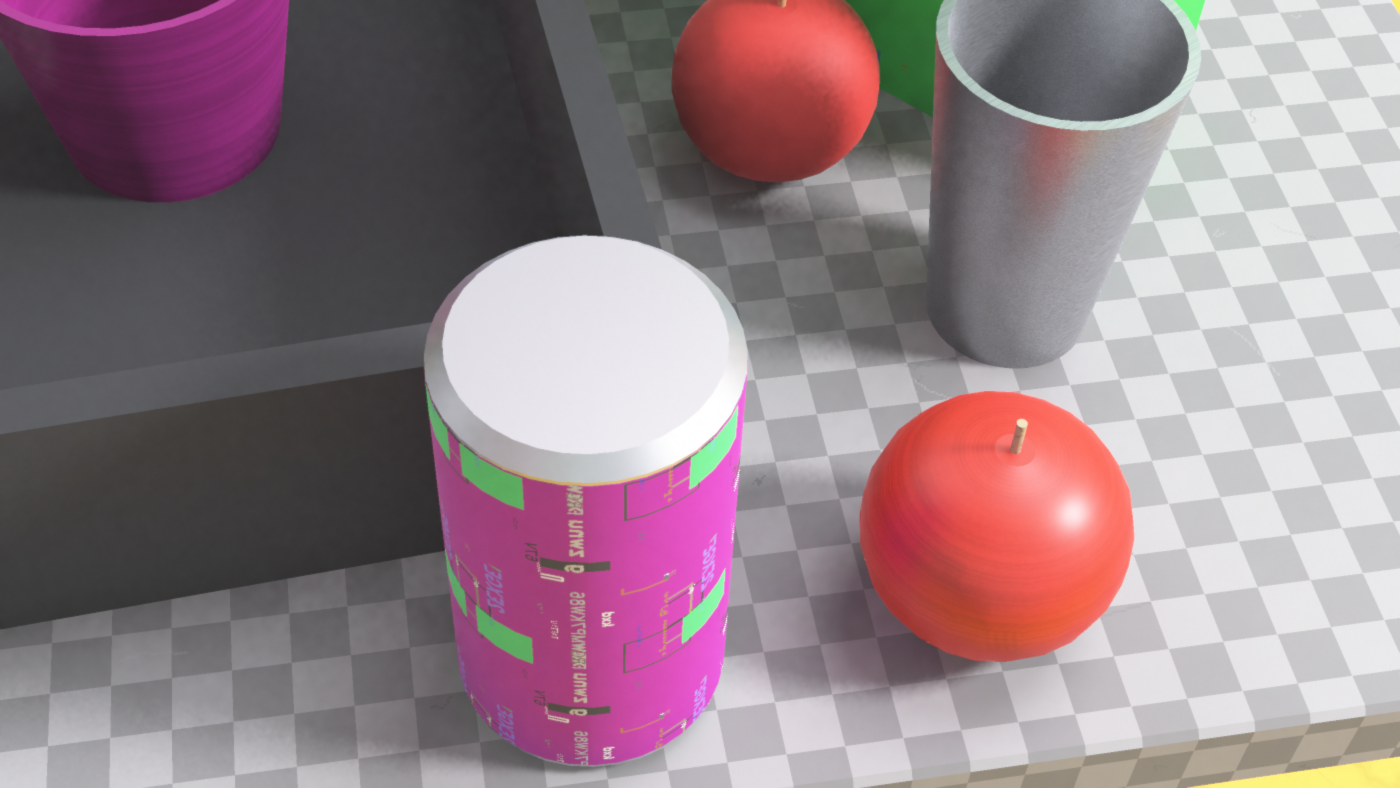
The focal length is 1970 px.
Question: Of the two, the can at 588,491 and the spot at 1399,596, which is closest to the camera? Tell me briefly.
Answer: The can at 588,491 is nearer the lens.

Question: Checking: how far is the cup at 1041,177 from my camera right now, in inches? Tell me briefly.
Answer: Looks like 19.2 in.

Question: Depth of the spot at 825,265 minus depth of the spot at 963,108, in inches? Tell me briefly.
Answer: It's 3.7 in deeper.

